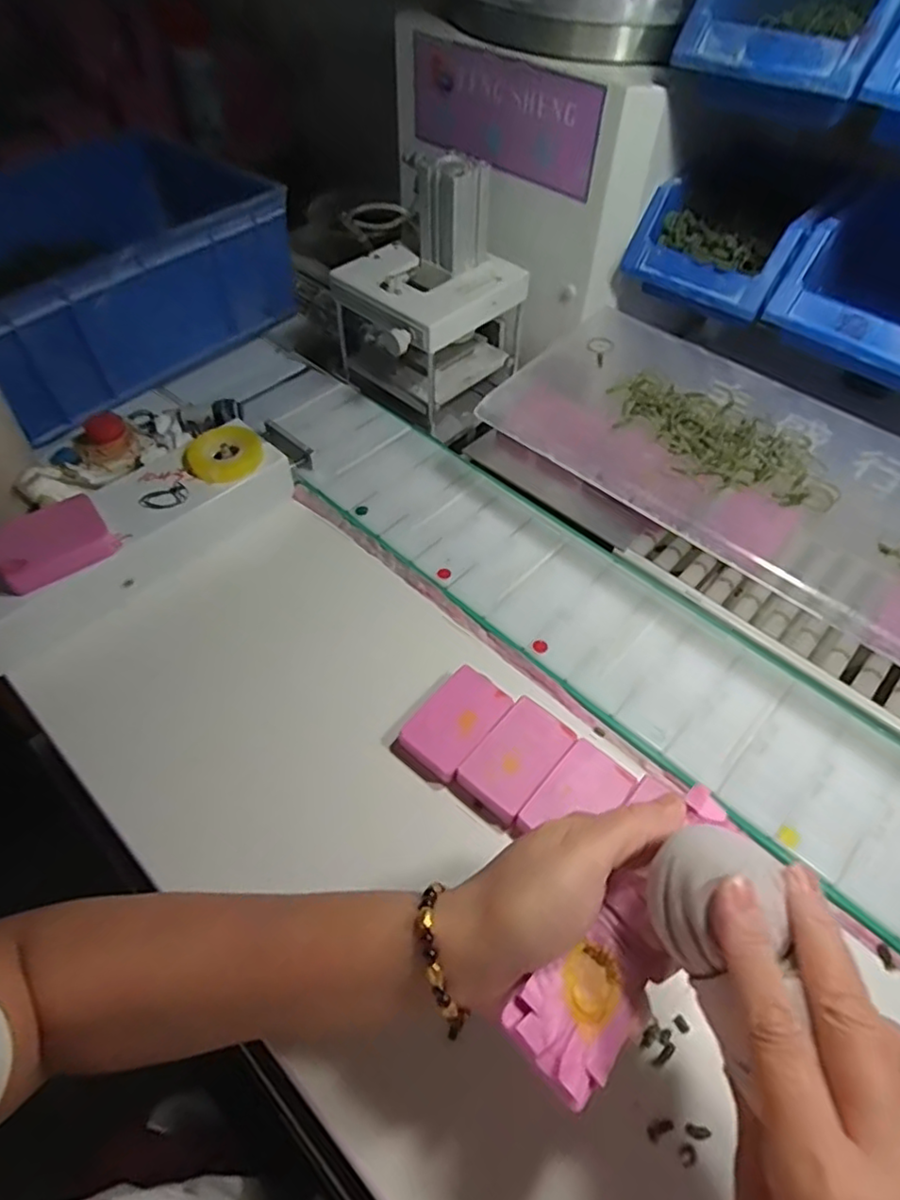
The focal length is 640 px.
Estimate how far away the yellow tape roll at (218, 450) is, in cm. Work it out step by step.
Edges: (183, 454), (264, 454)
True size ≈ 6.5 cm
Apparent size = 264 - 183 = 81 px
Depth = focal length * true size / apparent size = 640 * 6.5 / 81 = 51.4 cm
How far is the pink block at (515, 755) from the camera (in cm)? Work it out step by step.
Edges: (549, 712), (479, 803)
True size ≈ 7.2 cm
Apparent size = sqrt((549 - 479)^2 + (803 - 712)^2) = 115 px
Depth = focal length * true size / apparent size = 640 * 7.2 / 115 = 40.1 cm
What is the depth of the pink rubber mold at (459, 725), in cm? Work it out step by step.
Edges: (487, 678), (414, 768)
True size ≈ 7.5 cm
Apparent size = sqrt((487 - 414)^2 + (768 - 678)^2) = 116 px
Depth = focal length * true size / apparent size = 640 * 7.5 / 116 = 41.4 cm
